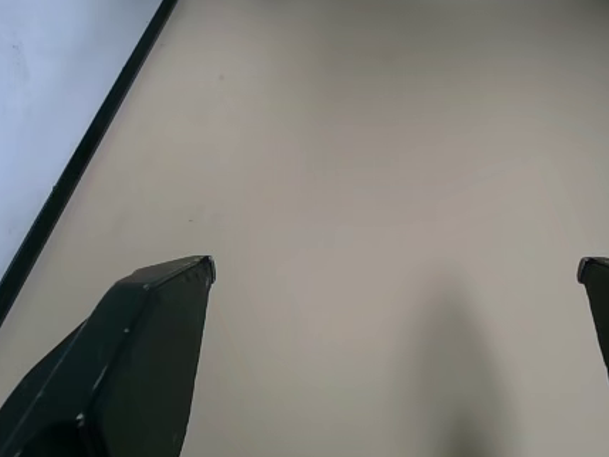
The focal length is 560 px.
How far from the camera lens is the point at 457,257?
152mm

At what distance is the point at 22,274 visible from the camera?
0.16 meters

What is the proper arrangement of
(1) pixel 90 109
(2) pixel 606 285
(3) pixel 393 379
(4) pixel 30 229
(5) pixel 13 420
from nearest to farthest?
1. (5) pixel 13 420
2. (2) pixel 606 285
3. (3) pixel 393 379
4. (4) pixel 30 229
5. (1) pixel 90 109

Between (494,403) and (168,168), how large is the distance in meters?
0.13

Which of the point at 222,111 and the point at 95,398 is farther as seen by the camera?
the point at 222,111

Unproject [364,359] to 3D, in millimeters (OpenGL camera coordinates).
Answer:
(15, -32, -137)

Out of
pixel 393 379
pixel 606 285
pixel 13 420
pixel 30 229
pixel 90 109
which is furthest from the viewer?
pixel 90 109

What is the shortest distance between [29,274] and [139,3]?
12.4 centimetres

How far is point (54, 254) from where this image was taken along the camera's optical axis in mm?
166

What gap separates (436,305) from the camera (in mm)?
144

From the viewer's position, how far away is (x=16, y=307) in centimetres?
15.4

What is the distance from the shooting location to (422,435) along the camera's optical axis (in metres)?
0.12

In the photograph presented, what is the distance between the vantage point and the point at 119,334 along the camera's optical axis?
0.224 ft

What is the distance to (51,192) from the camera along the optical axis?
6.77 inches

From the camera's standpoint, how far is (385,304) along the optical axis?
0.479ft

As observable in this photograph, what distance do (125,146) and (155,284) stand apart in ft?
0.43

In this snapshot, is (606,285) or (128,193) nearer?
(606,285)

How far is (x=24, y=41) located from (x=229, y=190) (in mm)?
84

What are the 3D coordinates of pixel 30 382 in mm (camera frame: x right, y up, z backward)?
(-30, -17, -65)

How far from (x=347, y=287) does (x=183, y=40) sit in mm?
137

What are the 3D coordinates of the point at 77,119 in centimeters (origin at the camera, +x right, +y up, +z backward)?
(-7.3, 3.5, -18.8)
